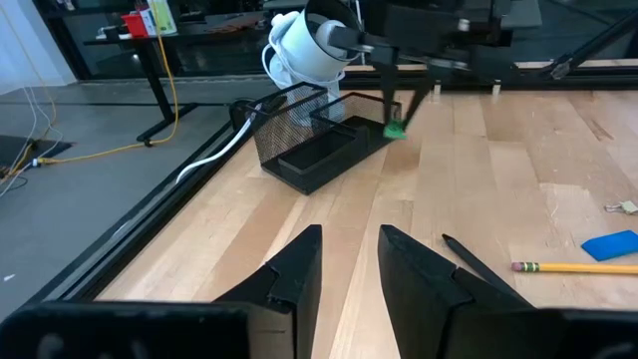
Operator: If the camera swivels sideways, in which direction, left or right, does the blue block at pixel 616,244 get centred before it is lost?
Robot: Right.
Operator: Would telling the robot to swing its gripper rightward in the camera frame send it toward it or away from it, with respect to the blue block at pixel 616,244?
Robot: Toward it.
